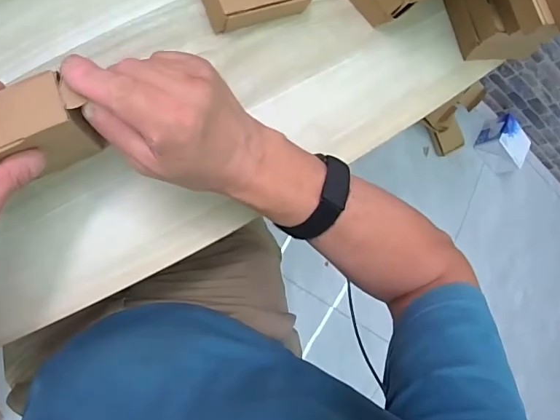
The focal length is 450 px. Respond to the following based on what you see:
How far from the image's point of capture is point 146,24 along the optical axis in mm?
415

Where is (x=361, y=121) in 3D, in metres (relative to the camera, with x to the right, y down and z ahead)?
(0.091, -0.091, 0.472)

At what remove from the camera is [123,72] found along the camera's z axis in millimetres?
252

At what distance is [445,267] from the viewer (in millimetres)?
347

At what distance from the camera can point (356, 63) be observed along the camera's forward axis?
48.1 centimetres

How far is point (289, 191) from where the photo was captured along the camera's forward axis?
12.70 inches

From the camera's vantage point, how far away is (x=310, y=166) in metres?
0.33

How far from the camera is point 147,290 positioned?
516 mm

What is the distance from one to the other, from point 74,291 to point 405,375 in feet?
0.97

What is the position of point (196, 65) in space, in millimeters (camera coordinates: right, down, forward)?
(-50, -92, 272)

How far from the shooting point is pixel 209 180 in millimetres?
295

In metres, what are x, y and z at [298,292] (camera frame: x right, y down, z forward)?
(0.064, 0.244, 1.342)

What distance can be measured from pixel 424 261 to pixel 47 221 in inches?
12.91

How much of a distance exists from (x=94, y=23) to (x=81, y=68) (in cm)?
19.8

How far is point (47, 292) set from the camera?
36.8 centimetres
